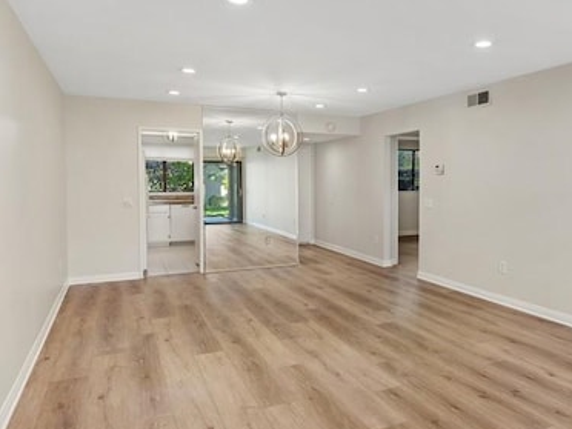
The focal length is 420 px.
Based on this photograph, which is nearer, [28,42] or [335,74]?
[28,42]

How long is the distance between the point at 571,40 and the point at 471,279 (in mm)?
2940

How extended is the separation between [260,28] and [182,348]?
264 cm

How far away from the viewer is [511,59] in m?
3.45

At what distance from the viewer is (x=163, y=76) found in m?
4.57

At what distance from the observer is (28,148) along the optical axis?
3.49 metres

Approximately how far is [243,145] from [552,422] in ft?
31.3

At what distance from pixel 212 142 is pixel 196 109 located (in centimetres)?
406

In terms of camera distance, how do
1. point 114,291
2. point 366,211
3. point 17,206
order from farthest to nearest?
1. point 366,211
2. point 114,291
3. point 17,206

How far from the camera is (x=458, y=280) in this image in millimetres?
5098

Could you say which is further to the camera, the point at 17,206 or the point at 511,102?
the point at 511,102

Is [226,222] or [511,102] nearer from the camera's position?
[511,102]

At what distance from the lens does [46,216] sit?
14.3 feet

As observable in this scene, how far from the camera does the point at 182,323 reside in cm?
439

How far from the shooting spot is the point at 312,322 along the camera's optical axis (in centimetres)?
423

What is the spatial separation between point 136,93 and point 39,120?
1.78 meters

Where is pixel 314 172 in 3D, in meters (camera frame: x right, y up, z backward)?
(0.67, 0.92, -9.05)

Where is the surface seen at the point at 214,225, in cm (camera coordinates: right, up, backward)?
(-191, -25, -1244)

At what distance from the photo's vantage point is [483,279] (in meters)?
4.71

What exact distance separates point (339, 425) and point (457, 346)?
4.88 feet

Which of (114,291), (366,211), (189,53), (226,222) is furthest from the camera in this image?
(226,222)

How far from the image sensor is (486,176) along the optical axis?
180 inches

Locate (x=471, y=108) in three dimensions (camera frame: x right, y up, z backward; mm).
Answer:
(2273, 1299, -4740)
